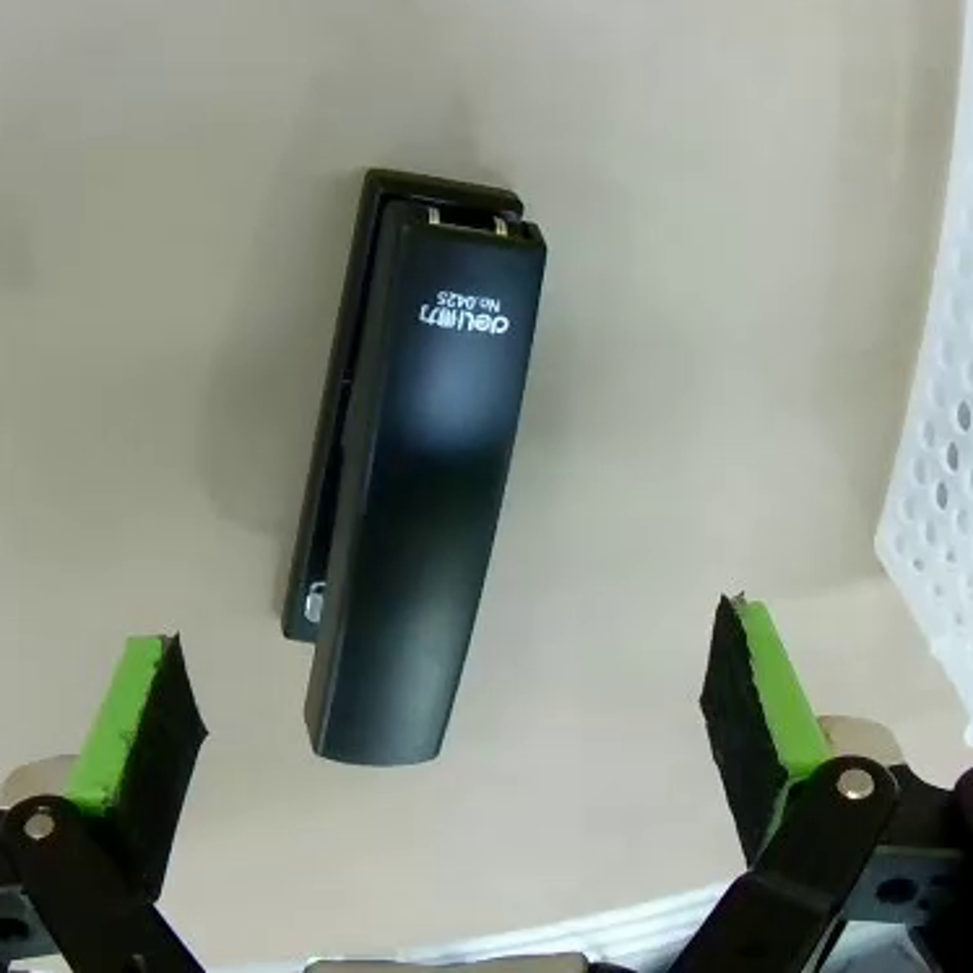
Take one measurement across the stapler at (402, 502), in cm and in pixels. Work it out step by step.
Actual span ≈ 12.3 cm
Opposite edges: (353, 762), (463, 182)
Apparent span = √((463 - 353)² + (762 - 182)²) = 590 px
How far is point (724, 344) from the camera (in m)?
0.221
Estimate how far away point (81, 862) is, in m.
0.086
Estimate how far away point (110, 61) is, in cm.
17.0
